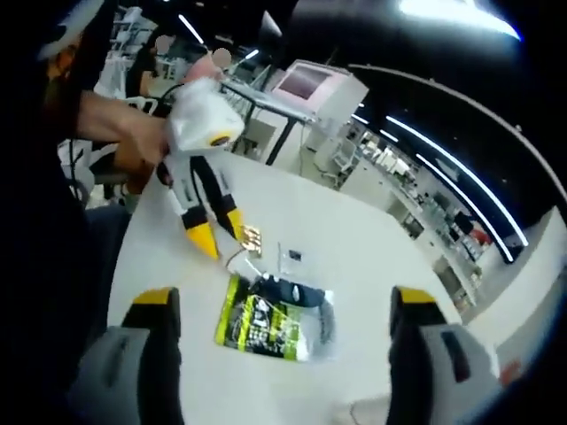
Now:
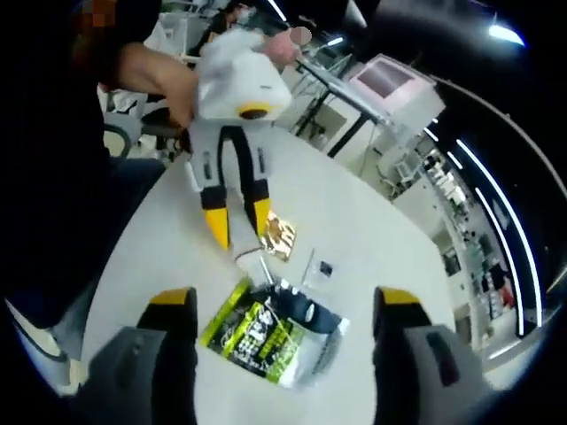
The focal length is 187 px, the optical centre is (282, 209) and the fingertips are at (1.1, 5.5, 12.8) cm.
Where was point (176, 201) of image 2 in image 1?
[158, 229]
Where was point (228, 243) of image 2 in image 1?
[217, 253]
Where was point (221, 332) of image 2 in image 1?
[230, 328]
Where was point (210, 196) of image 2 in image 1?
[192, 215]
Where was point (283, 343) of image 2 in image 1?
[285, 323]
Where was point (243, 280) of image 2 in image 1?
[233, 281]
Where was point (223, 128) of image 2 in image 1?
[191, 158]
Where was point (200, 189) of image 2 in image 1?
[184, 211]
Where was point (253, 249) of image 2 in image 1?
[236, 253]
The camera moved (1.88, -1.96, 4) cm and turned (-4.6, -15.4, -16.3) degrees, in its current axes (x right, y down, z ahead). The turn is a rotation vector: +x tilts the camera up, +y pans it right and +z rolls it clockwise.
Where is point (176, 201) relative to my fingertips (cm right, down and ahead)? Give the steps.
Same point in image 1: (158, 229)
Lens distortion: too large to triangulate
Estimated depth: about 19.8 cm
Right of the camera: about -12.7 cm
Down from the camera: about -1.0 cm
Offset = (right, down, depth) - fingertips = (-12.7, -1.0, 19.8) - (1.1, 5.5, 12.8) = (-13.8, -6.5, 7.0) cm
If I closed now, would that point be between the fingertips? no
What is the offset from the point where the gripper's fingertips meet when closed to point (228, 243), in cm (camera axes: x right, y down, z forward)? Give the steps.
Same point in image 1: (217, 253)
Lens distortion: too large to triangulate
Estimated depth: about 18.4 cm
Right of the camera: about -5.6 cm
Down from the camera: about 3.5 cm
Offset = (right, down, depth) - fingertips = (-5.6, 3.5, 18.4) - (1.1, 5.5, 12.8) = (-6.7, -2.0, 5.6) cm
If I closed now, would that point be between the fingertips? no
